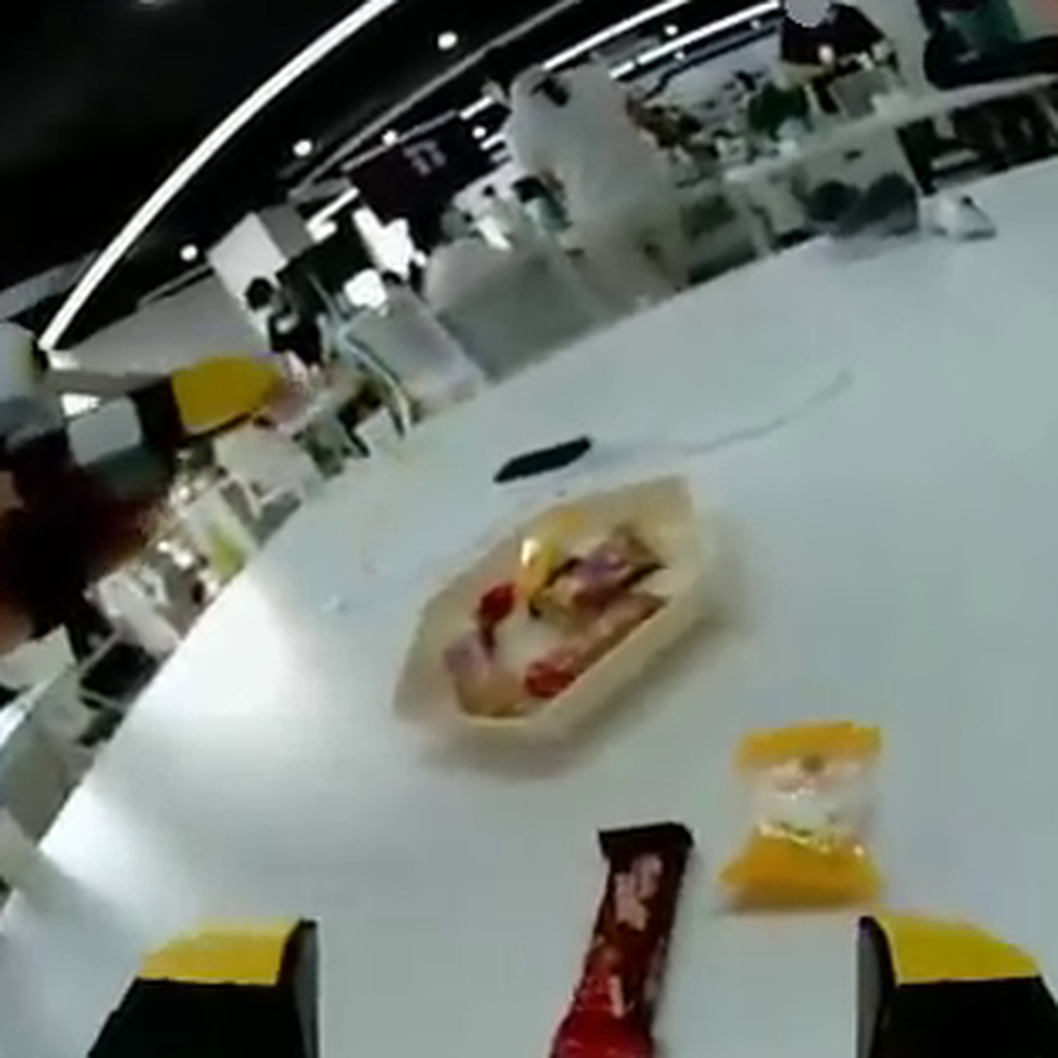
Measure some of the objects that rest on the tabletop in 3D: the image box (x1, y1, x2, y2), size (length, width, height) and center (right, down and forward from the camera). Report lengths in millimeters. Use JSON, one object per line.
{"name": "yellow snack packet", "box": [721, 724, 883, 913], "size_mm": [65, 48, 21], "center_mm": [92, 94, 211]}

